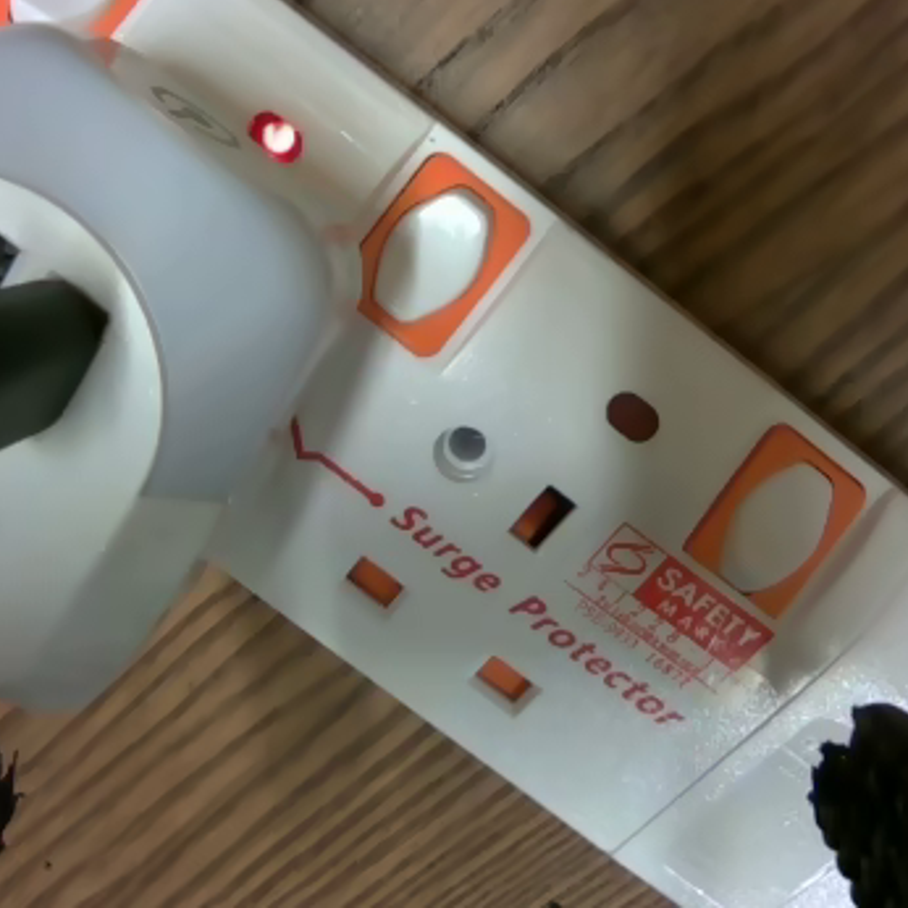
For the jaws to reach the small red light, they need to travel 1.7 cm left, 6.0 cm up and 3.3 cm forward.
